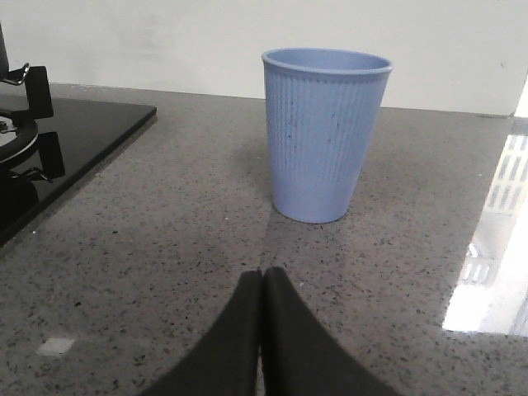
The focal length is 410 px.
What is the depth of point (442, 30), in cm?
51.6
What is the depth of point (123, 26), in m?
0.55
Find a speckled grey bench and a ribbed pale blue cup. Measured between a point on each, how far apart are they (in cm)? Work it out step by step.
Speckled grey bench: pixel (166, 248), depth ≈ 24.9 cm
Ribbed pale blue cup: pixel (323, 133), depth ≈ 24.1 cm
Difference in the image plane ≈ 11.8 cm
Depth difference = 24.9 − 24.1 = 0.8 cm
Total distance = √(difference in the image plane² + depth difference²) = √(11.8² + 0.8²) = 11.8 cm
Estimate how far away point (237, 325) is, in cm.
7.8
